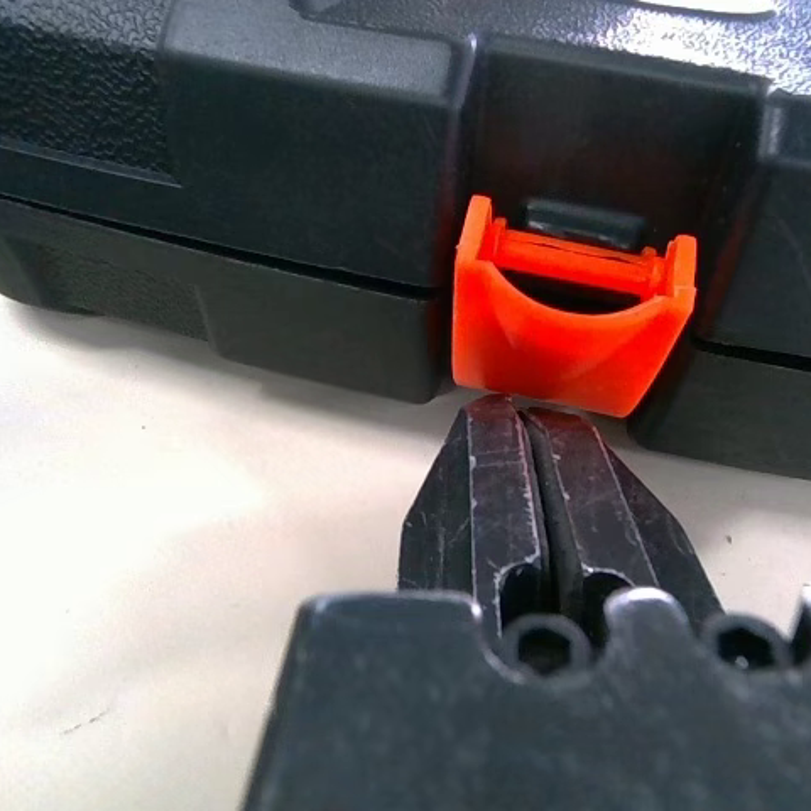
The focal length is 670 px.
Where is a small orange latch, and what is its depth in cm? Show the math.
Location: (517, 345)
Endpoints: (455, 288), (679, 331)
Size in the image = √((679 − 455)² + (331 − 288)²) = 228 px
Physical size ≈ 2.8 cm
Depth = focal length × physical size ÷ size in the image = 670 × 2.8 ÷ 228 = 8.2 cm
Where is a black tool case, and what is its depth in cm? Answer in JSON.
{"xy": [247, 176], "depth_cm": 8.8}
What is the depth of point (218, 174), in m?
0.089
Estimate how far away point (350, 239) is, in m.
0.091
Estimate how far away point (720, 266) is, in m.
0.083
